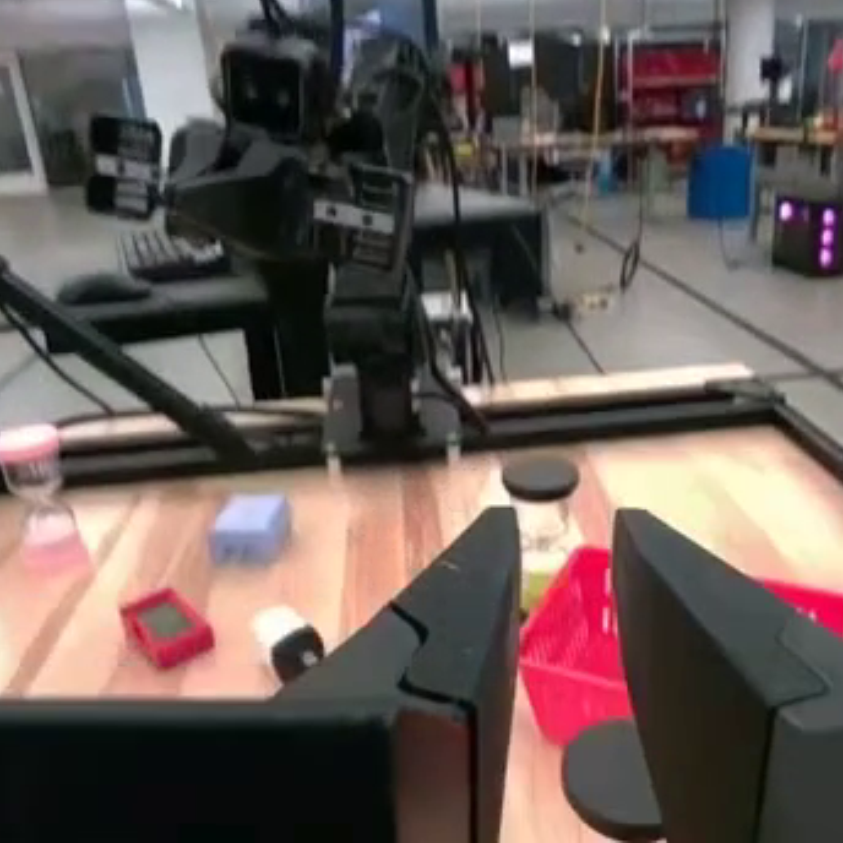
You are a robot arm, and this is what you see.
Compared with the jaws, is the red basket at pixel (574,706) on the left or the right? Right.
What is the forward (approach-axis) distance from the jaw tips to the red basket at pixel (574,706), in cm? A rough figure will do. Around 21 centimetres.
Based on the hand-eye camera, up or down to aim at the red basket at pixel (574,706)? Down.
